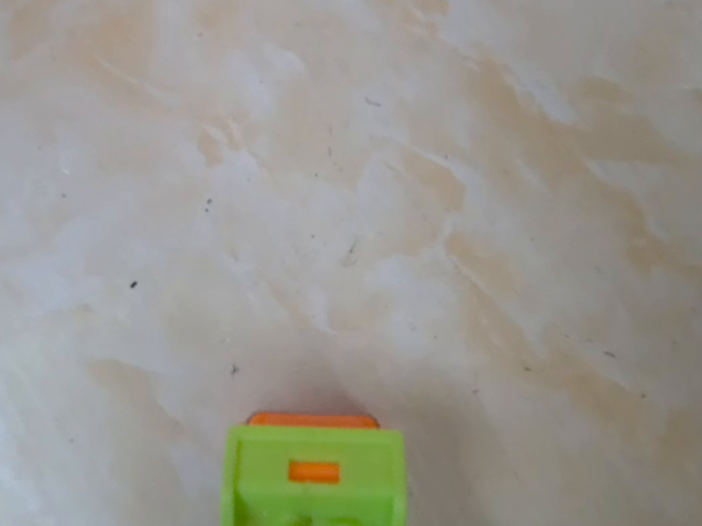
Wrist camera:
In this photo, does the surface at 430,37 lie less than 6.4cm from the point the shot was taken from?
no

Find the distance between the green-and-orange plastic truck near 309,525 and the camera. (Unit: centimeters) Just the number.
8.7

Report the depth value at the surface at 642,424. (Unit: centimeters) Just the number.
12.5

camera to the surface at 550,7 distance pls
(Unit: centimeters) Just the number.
13.9

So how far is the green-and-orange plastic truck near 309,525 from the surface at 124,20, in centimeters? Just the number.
10.0

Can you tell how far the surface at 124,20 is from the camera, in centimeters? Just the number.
12.9

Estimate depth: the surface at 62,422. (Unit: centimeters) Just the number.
11.5

